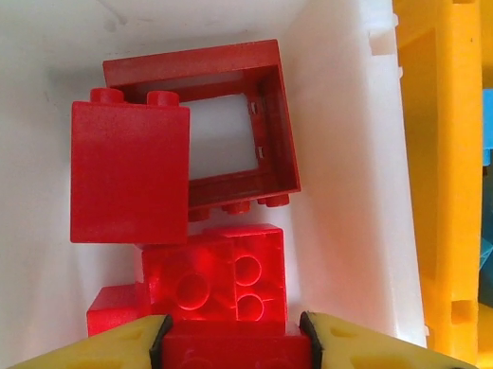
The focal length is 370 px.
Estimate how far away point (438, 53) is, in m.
0.101
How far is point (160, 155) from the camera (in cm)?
10.1
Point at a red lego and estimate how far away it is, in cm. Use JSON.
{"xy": [128, 147], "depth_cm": 9.9}
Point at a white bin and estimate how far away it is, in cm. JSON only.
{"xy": [17, 43], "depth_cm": 11.5}
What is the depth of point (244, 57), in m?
0.133
